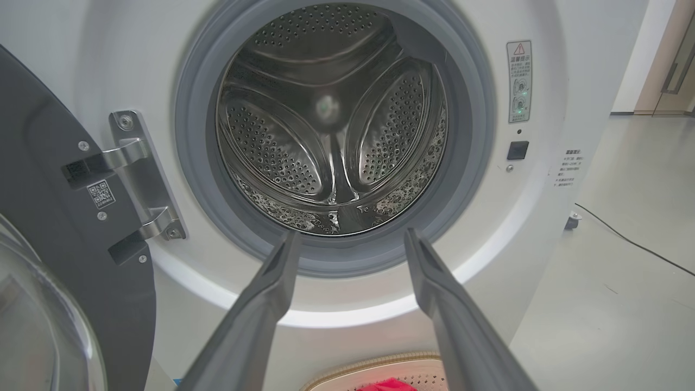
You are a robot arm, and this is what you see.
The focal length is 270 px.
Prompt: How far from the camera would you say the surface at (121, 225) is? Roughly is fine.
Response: The surface at (121, 225) sits about 0.22 m away.

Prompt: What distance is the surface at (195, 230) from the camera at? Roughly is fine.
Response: The camera is 0.28 m from the surface at (195, 230).

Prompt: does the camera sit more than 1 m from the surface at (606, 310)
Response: No

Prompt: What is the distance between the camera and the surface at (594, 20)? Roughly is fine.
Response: 0.21 m.

